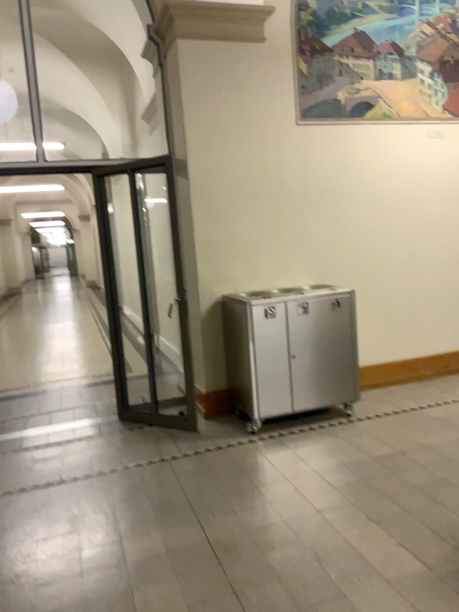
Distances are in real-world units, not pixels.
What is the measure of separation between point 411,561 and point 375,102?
371 centimetres

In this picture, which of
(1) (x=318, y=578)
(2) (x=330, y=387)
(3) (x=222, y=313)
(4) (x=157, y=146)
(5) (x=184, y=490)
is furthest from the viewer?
(4) (x=157, y=146)

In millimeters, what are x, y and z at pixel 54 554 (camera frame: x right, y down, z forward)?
(-839, 1234, 2465)

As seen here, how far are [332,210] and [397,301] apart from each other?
42.1 inches

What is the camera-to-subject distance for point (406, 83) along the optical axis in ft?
14.9

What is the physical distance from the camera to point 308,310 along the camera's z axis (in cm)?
380

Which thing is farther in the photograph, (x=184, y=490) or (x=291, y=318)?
(x=291, y=318)

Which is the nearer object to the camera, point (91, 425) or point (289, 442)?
point (289, 442)

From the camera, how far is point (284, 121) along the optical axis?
14.0ft

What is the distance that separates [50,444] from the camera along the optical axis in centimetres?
389

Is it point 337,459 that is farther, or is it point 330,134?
point 330,134

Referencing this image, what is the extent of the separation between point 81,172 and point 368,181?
8.11 feet

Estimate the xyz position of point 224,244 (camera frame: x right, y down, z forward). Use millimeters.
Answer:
(-31, -455, 4188)

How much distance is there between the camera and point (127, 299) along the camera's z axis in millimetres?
4312

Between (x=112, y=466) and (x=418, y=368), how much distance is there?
2965mm

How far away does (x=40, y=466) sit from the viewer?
352 centimetres

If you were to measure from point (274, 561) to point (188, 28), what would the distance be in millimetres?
3716

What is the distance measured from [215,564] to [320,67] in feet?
12.6

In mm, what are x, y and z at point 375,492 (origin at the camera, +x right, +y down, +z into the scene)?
(807, 1061, 2801)

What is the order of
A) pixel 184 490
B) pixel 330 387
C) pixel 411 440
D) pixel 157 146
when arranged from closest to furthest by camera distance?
pixel 184 490 < pixel 411 440 < pixel 330 387 < pixel 157 146

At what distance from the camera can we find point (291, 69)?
423 cm

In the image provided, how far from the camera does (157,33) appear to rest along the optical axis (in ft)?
14.1

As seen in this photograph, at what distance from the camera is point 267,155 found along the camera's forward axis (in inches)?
167
